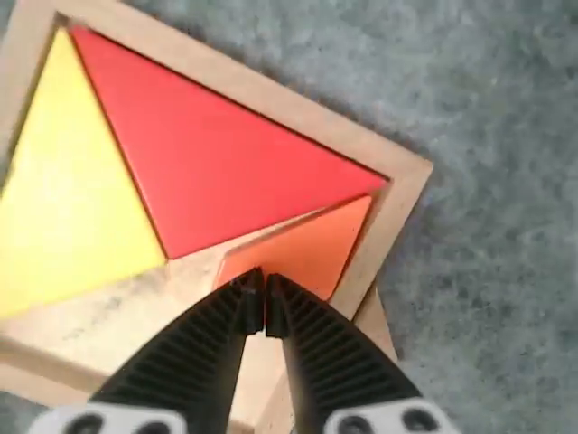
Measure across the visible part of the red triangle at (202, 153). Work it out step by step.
True size: about 4.5 cm
Edges: (160, 240), (229, 101)
Apparent size = sqrt((229 - 160)^2 + (240 - 101)^2) = 155 px
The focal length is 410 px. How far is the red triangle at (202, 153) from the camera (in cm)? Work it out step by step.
Distance from the camera = focal length * true size / apparent size = 410 * 4.5 / 155 = 11.9 cm
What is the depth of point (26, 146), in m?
0.11
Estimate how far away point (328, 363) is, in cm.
8.9
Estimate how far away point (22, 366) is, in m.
0.13
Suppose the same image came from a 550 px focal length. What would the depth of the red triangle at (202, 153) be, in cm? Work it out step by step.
Distance from the camera = focal length * true size / apparent size = 550 * 4.5 / 155 = 16.0 cm
